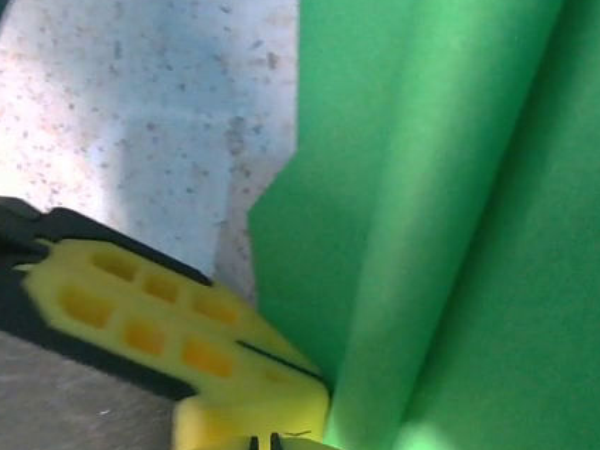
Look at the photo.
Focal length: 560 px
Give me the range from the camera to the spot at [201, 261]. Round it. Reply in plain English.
15 centimeters.
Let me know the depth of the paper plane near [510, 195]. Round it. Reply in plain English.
Depth: 9 centimeters.
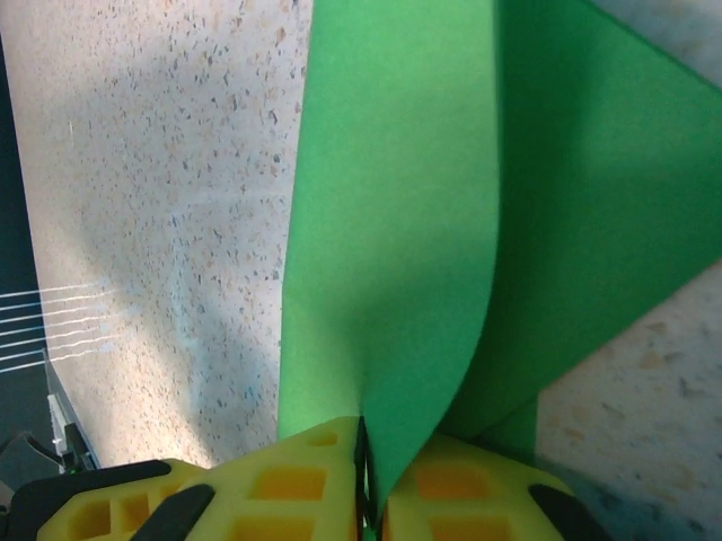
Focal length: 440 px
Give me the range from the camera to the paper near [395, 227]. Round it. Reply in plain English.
8 centimeters.
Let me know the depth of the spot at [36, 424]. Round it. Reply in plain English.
Depth: 67 centimeters.
